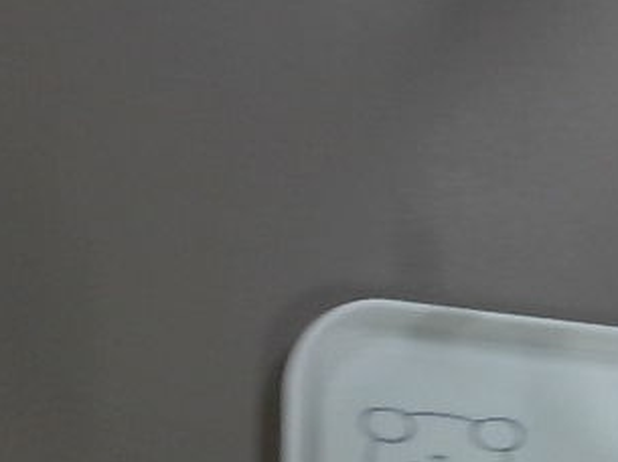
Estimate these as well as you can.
Question: I'm checking: the surface at (548, 260) further than 10 cm from the camera?
Answer: yes

Question: I'd like the distance from the camera to the surface at (246, 396). [cm]
Answer: 30.4 cm

Question: For this image, determine the depth of the surface at (165, 420). [cm]
Answer: 29.3 cm

Question: Less than 60 cm between the lens and the surface at (412, 418)?
Answer: yes

Question: What distance separates the surface at (284, 420) from the camera? [cm]
Answer: 29.4 cm

Question: Camera-to-surface at (388, 13) range? [cm]
Answer: 37.0 cm

